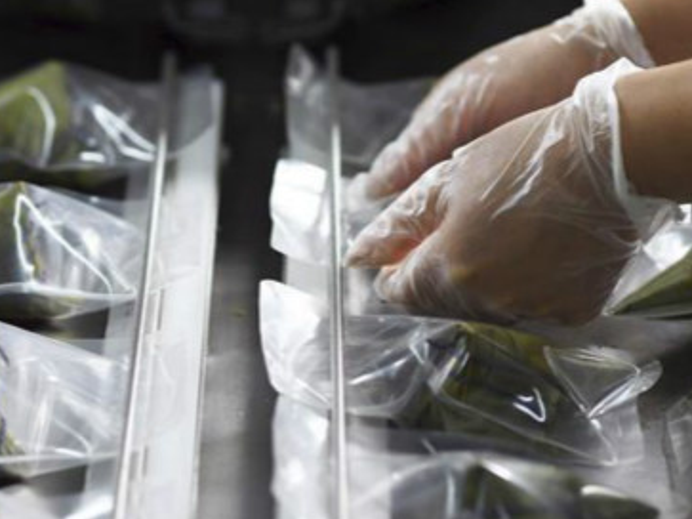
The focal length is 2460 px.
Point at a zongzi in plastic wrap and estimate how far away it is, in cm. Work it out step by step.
Location: (462, 380)
Opposite edges: (264, 338), (637, 418)
Size in the image = √((637 - 264)² + (418 - 338)²) = 381 px
Physical size ≈ 17.7 cm
Distance = focal length · physical size / size in the image = 2460 · 17.7 / 381 = 114.3 cm
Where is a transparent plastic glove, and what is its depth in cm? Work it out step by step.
Location: (519, 220)
Opposite edges: (378, 292), (622, 163)
Size in the image = √((622 - 378)² + (292 - 163)²) = 276 px
Physical size ≈ 13.2 cm
Distance = focal length · physical size / size in the image = 2460 · 13.2 / 276 = 117.7 cm
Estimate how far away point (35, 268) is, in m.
1.211
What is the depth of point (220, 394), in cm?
116.2
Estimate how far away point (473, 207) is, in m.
1.175
